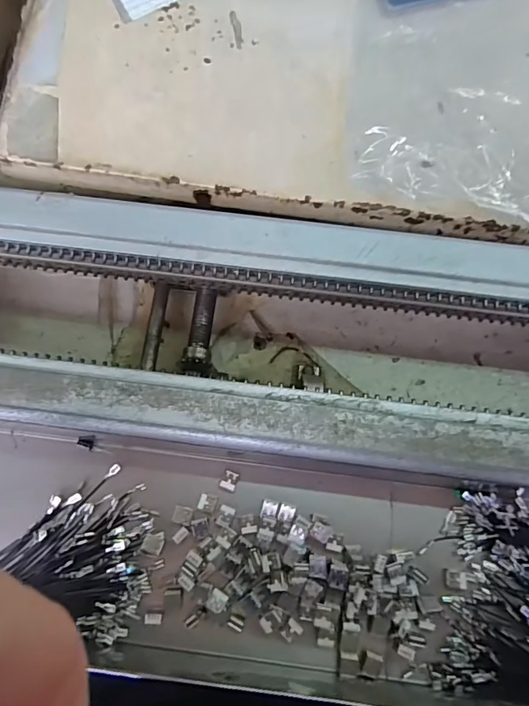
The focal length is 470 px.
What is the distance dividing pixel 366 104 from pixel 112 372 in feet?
1.093

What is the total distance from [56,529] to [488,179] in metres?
0.477

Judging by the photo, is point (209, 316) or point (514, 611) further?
point (209, 316)

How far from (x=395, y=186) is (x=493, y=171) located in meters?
0.093

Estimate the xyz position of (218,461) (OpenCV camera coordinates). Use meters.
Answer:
(-0.040, 0.092, 0.398)

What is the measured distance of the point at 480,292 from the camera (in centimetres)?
40.2

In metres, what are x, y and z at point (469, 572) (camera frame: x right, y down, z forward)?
(0.162, 0.174, 0.381)

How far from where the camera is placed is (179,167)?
422mm

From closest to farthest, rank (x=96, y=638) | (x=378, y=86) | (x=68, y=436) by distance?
1. (x=96, y=638)
2. (x=68, y=436)
3. (x=378, y=86)

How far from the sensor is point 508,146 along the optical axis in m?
0.439

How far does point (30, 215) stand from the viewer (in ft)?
1.282

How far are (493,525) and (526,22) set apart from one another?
18.39 inches

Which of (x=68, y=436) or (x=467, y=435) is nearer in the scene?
(x=467, y=435)

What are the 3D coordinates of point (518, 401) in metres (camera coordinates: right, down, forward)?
(0.255, 0.049, 0.487)

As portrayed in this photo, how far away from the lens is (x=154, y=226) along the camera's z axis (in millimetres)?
394

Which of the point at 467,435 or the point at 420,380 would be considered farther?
the point at 420,380

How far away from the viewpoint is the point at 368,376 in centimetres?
48.7

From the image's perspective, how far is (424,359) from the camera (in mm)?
496

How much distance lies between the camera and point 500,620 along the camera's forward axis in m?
0.371

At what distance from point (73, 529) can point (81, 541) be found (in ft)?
0.038

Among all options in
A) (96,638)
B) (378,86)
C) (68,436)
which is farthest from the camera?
(378,86)

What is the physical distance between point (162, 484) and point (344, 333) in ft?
0.788

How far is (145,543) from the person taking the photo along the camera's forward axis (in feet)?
1.214
